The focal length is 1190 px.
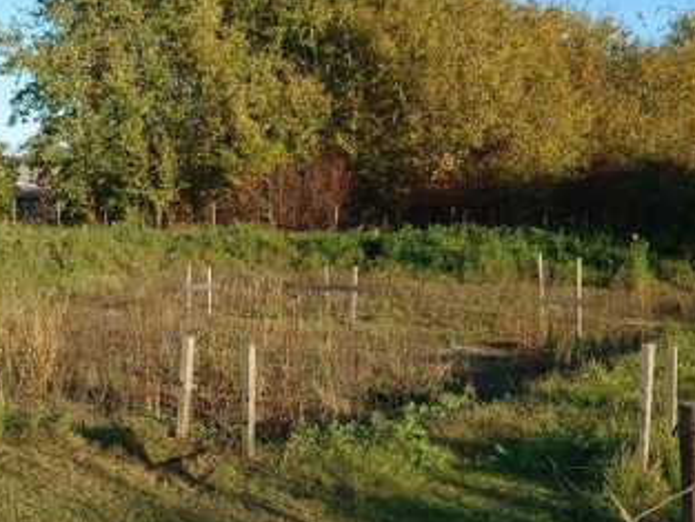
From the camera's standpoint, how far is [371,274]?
1037 inches

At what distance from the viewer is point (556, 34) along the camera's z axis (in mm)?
38250

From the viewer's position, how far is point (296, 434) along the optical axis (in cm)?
1003

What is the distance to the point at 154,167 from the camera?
35213mm

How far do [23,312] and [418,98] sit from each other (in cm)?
1916

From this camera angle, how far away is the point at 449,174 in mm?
33105

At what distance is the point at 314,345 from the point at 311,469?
5400 millimetres

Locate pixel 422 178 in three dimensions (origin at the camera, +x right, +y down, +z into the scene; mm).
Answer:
(2098, -2325, 33739)

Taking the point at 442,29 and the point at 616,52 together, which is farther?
the point at 616,52

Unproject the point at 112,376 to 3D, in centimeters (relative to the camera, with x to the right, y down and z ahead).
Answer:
(-261, 128, 1317)

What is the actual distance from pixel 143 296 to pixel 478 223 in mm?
13304

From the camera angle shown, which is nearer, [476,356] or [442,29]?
[476,356]

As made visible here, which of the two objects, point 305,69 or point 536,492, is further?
point 305,69

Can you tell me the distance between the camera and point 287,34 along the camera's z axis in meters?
37.2

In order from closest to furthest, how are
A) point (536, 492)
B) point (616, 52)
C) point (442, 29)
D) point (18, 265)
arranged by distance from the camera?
point (536, 492), point (18, 265), point (442, 29), point (616, 52)

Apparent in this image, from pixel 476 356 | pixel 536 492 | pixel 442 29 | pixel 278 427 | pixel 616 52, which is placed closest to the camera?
pixel 536 492

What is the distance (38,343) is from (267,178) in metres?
20.6

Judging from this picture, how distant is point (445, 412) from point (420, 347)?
554 centimetres

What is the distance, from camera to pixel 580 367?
44.7ft

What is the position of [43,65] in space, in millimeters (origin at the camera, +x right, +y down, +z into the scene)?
(-8974, -5770, 34406)

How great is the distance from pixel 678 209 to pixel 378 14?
11.4 metres

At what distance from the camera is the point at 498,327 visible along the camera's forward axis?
1892cm

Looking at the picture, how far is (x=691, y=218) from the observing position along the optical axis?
27.7 m
